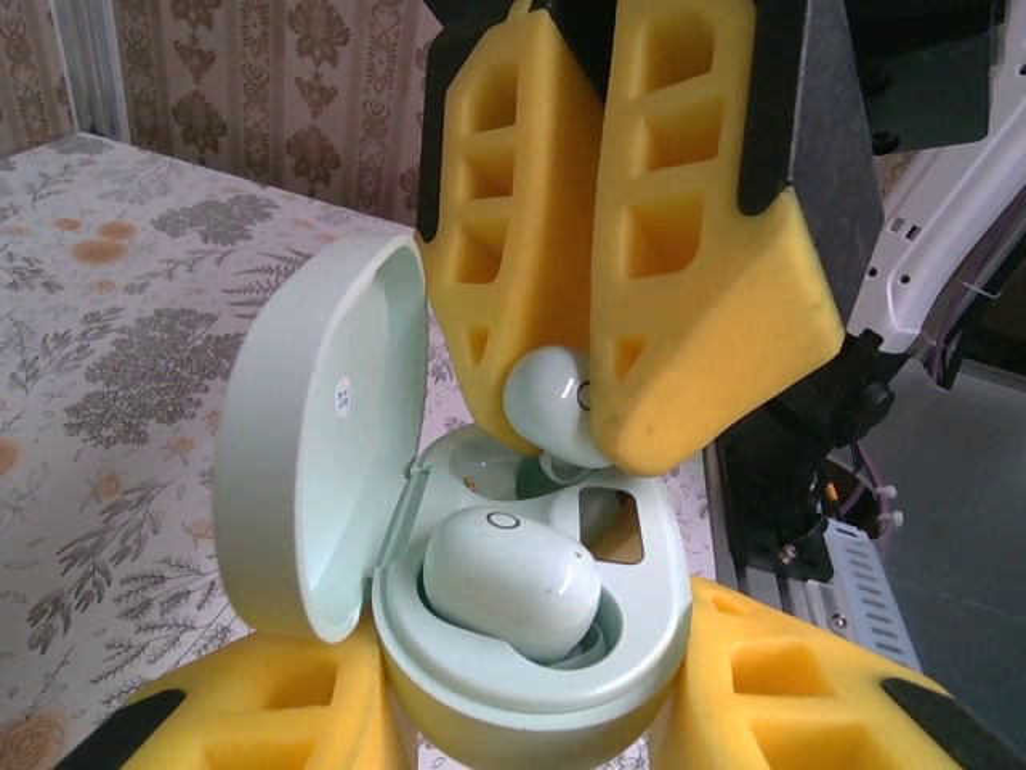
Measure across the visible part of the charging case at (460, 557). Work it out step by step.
Real span ≈ 5.6 cm
Endpoints: (243, 348), (641, 731)
Span in pixels = √((641 - 243)² + (731 - 348)²) = 552 px
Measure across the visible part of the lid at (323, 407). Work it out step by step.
Real span ≈ 4.3 cm
Endpoints: (288, 635), (349, 240)
Span in pixels = √((349 - 288)² + (635 - 240)²) = 400 px
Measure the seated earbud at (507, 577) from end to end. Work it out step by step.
Real span ≈ 2.0 cm
Endpoints: (430, 542), (594, 618)
Span in pixels = √((594 - 430)² + (618 - 542)²) = 181 px
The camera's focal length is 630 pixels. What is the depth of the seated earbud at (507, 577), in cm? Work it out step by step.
Distance from the camera = focal length · real span / span in pixels = 630 · 2.0 / 181 = 7.0 cm
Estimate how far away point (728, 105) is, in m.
0.073
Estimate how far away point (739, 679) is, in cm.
7.0
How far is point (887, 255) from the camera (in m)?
0.372
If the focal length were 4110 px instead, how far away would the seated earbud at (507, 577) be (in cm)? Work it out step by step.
Distance from the camera = focal length · real span / span in pixels = 4110 · 2.0 / 181 = 45.4 cm
